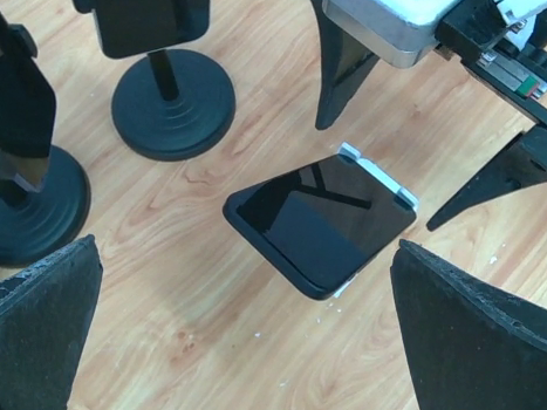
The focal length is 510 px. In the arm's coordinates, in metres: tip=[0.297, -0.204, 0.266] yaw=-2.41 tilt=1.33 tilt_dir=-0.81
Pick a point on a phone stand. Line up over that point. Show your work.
Phone stand: at (19, 224)
Spot straight below the gripper: (276, 355)
Offset right in the picture: about -0.208 m
Offset up in the picture: about 0.099 m
Picture right, in the arm's axes = (cos(yaw), sin(yaw)) = (cos(-2.41), sin(-2.41)) = (-0.744, -0.668)
Picture up, in the arm's axes = (-sin(yaw), cos(yaw)) = (0.668, -0.744)
Move = offset right * picture right + offset up * picture up = -0.208 * (-0.744, -0.668) + 0.099 * (0.668, -0.744) = (0.221, 0.065) m
Goal = tip + move = (0.297, -0.204) + (0.221, 0.065) = (0.518, -0.139) m
Length of the move = sqrt(0.221^2 + 0.065^2) = 0.230 m
Lined up before the move (within 0.02 m)? 0.230 >= 0.02, so no
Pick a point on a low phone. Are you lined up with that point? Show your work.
Low phone: at (322, 216)
Spot straight below the gripper: (276, 355)
Offset right in the picture: about 0.032 m
Offset up in the picture: about 0.058 m
Picture right, in the arm's axes = (cos(yaw), sin(yaw)) = (cos(-2.41), sin(-2.41)) = (-0.744, -0.668)
Picture up, in the arm's axes = (-sin(yaw), cos(yaw)) = (0.668, -0.744)
Move = offset right * picture right + offset up * picture up = 0.032 * (-0.744, -0.668) + 0.058 * (0.668, -0.744) = (0.015, -0.065) m
Goal = tip + move = (0.297, -0.204) + (0.015, -0.065) = (0.312, -0.269) m
Length of the move = sqrt(0.015^2 + (-0.065)^2) = 0.067 m
Lined up (within 0.02 m)? 0.067 >= 0.02, so no
